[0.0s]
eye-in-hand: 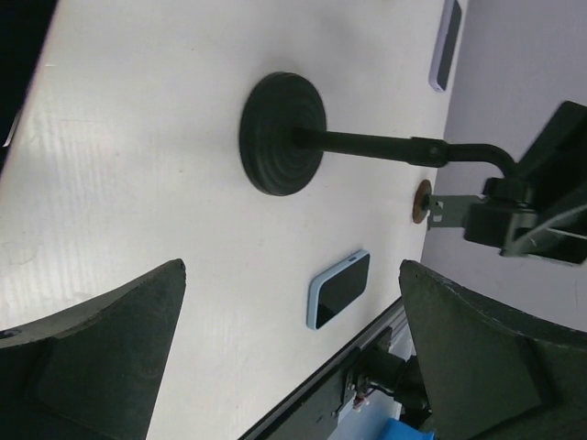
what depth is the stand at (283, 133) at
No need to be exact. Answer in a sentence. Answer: The depth of the stand at (283, 133) is 318 mm.
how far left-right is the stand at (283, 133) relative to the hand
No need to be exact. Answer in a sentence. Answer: The left/right displacement of the stand at (283, 133) relative to the tool tip is 10 mm left.
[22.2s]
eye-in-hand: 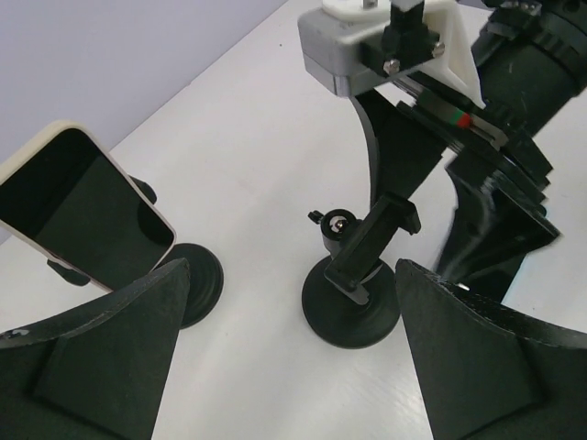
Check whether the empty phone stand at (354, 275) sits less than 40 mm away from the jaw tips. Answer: no
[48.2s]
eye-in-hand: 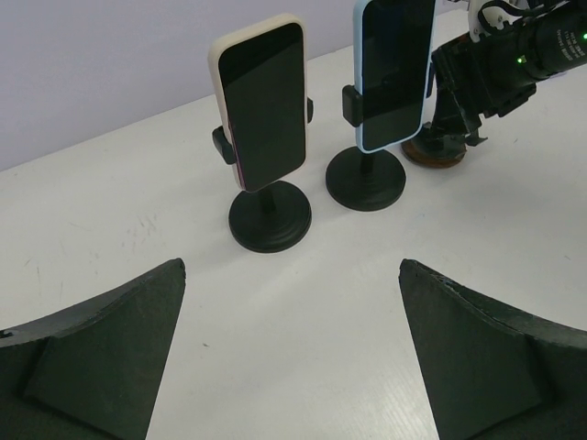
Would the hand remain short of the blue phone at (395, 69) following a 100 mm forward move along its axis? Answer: yes
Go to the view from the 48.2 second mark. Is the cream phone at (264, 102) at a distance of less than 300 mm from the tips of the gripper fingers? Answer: yes
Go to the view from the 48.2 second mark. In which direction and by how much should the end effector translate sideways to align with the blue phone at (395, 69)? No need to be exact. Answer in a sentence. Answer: The arm's lateral step to align the jaws with the blue phone at (395, 69) is 92 mm right.
